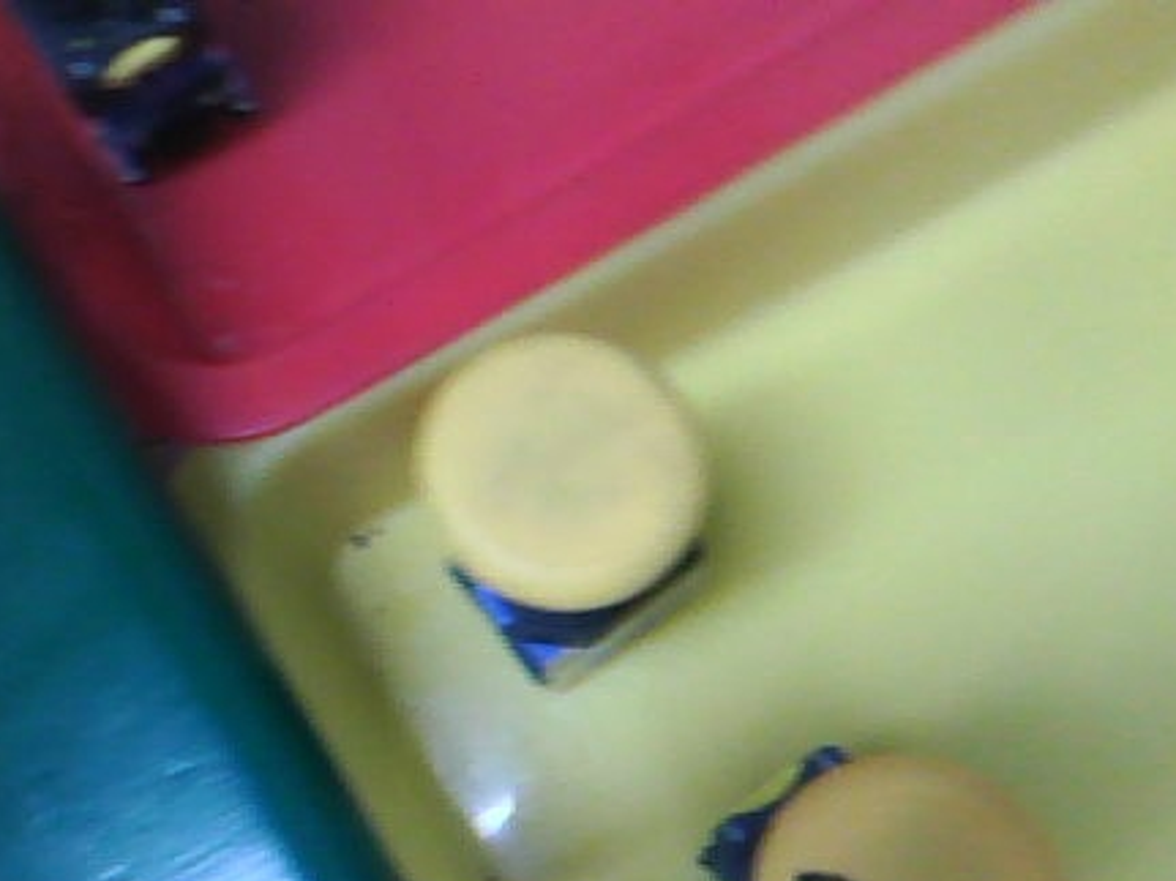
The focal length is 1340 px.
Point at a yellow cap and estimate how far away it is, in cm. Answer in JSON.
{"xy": [560, 462], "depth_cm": 17.9}
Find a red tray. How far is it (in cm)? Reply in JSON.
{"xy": [443, 156], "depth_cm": 27.0}
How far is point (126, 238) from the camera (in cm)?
26.6
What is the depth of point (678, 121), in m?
0.233
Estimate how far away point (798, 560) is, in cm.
25.0
